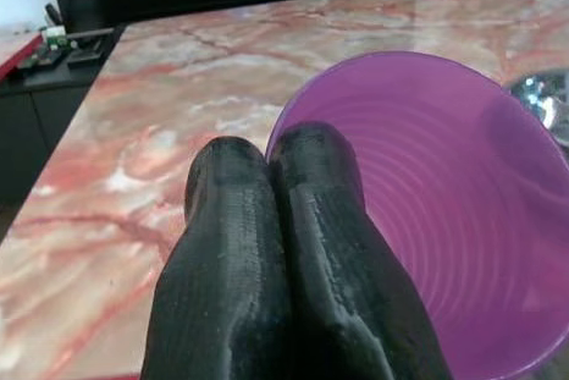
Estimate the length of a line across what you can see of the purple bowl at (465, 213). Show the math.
Actual size ≈ 7.9 cm
Edges: (342, 62), (567, 338)
Apparent size = √((567 − 342)² + (338 − 62)²) = 356 px
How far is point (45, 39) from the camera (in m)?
1.544
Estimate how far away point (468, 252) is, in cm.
13.9
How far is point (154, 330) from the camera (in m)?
0.063
